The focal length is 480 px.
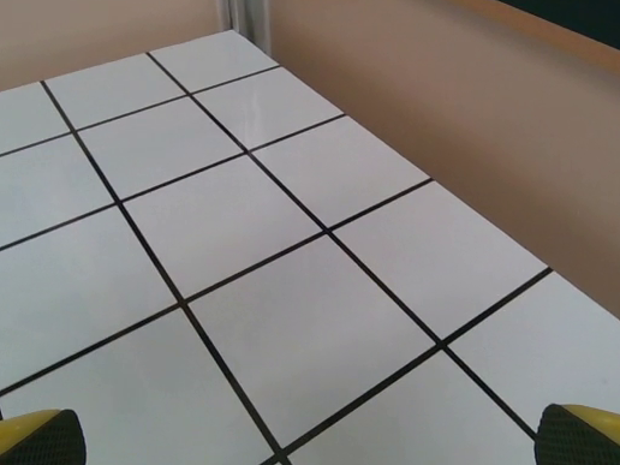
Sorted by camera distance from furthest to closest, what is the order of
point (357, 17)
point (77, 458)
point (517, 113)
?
point (357, 17)
point (517, 113)
point (77, 458)

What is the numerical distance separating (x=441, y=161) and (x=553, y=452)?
291 millimetres

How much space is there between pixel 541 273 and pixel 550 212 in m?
0.040

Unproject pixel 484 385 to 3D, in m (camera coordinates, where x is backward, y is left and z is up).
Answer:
(-0.232, -0.087, -0.076)

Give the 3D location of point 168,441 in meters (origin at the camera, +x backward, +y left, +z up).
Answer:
(-0.208, 0.064, -0.095)

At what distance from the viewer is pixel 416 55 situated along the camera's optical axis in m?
0.353

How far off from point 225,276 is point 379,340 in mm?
96

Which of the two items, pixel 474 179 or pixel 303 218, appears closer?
pixel 303 218

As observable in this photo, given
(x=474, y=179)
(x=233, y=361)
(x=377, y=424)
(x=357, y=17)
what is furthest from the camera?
(x=357, y=17)

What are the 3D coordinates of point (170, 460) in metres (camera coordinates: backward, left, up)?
(-0.202, 0.062, -0.101)

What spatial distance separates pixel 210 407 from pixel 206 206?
0.469ft

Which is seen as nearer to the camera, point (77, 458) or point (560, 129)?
point (77, 458)

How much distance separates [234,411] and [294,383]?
0.104 ft

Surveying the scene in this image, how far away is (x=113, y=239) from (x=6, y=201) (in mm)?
89

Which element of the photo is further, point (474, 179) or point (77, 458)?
point (474, 179)

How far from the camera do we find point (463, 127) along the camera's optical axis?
336 millimetres

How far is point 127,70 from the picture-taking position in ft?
1.465

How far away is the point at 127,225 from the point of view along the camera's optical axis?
305mm

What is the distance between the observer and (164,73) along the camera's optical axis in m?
0.443

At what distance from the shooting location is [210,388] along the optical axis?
22.7 cm

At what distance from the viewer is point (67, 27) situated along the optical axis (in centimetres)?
43.4

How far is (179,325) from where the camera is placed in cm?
25.2

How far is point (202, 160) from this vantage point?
0.354m
